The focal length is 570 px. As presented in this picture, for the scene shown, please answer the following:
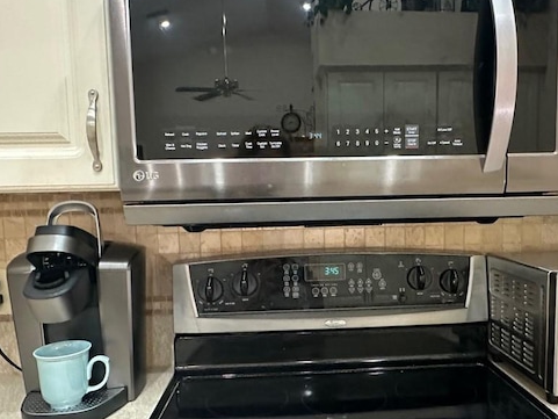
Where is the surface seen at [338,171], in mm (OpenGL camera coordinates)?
(91, 58, -871)

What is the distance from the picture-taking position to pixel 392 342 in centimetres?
117

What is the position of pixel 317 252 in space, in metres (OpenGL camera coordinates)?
(0.08, -0.09, -1.16)

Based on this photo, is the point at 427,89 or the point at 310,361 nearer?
the point at 427,89

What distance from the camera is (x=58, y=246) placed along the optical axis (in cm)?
95

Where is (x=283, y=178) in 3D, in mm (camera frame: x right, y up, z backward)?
(7, 47, -868)

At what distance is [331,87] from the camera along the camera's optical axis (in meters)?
0.86

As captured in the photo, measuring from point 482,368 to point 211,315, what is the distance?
1.88ft

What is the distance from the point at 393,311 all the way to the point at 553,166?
0.44 metres

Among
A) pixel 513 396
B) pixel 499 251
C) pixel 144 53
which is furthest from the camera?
pixel 499 251

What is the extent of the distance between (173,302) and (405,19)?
0.70 meters

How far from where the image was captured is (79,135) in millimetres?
929

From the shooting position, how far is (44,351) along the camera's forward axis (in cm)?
98

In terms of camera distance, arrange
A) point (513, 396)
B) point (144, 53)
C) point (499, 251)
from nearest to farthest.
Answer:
point (144, 53) < point (513, 396) < point (499, 251)

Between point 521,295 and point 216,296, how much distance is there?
59cm

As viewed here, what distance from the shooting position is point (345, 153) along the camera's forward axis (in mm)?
874

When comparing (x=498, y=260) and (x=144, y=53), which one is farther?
(x=498, y=260)

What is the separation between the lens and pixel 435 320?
1.16 metres

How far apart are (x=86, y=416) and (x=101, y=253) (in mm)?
275

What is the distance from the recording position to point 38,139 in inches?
36.5

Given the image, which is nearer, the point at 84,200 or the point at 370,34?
the point at 370,34

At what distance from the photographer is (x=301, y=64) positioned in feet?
2.80

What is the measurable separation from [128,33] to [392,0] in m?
0.39
